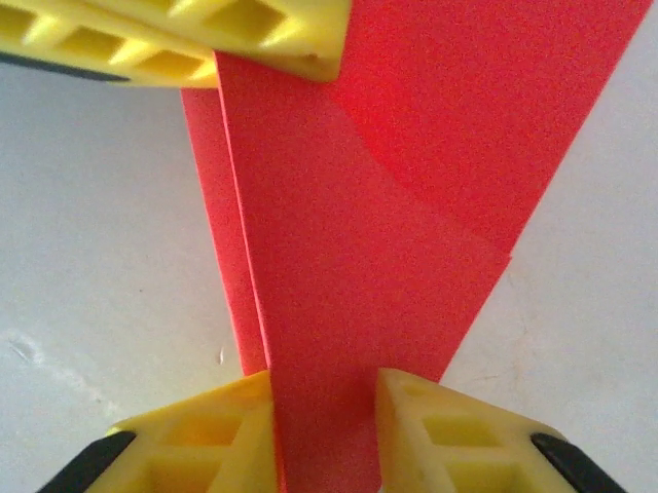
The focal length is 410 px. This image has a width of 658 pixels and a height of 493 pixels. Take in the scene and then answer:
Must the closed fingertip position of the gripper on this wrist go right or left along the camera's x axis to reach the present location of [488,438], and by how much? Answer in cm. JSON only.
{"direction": "right", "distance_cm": 2.6}

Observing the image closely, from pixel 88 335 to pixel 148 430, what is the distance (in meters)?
0.040

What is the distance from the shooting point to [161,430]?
6.5cm

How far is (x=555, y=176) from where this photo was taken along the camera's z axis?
107mm

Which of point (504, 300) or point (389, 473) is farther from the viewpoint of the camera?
point (504, 300)

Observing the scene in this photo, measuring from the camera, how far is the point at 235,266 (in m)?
0.096

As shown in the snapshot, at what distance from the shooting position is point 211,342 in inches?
3.78

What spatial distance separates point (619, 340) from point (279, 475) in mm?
93

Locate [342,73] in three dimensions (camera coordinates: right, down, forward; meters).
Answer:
(0.004, -0.042, 0.097)

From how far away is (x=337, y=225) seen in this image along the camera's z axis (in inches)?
3.75

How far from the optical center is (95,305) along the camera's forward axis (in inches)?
3.71

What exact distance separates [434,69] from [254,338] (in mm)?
80

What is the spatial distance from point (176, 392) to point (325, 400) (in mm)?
35

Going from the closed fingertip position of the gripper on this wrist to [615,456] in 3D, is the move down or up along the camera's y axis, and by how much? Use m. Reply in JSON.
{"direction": "down", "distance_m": 0.021}

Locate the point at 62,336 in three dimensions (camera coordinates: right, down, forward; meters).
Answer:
(-0.062, 0.021, 0.093)

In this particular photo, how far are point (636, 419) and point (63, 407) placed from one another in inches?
5.60

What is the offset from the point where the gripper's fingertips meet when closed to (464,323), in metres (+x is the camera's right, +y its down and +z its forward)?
(0.033, -0.014, 0.007)

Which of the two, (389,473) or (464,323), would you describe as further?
(464,323)

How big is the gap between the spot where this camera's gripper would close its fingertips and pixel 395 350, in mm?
18

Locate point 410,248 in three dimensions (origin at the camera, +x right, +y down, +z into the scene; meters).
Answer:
(0.020, 0.000, 0.099)

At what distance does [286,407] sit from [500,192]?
74 millimetres

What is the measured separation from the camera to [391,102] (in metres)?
0.099

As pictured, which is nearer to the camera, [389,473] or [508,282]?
[389,473]

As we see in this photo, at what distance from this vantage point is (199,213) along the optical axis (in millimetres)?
98

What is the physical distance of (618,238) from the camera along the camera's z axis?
0.352 feet
